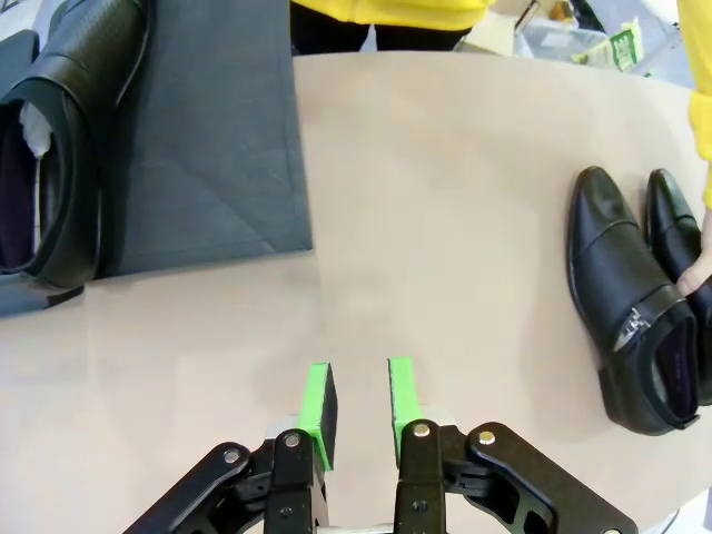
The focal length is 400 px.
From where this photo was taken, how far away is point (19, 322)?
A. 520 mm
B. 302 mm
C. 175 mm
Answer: B
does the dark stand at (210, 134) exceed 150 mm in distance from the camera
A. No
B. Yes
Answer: B
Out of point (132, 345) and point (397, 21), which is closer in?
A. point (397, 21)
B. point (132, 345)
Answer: B
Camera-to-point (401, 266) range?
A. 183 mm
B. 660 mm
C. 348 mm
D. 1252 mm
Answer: C
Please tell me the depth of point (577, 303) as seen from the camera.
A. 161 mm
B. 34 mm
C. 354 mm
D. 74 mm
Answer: C
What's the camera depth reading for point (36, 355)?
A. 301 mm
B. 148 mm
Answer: A
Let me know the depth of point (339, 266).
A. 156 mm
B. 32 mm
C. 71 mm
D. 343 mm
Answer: D
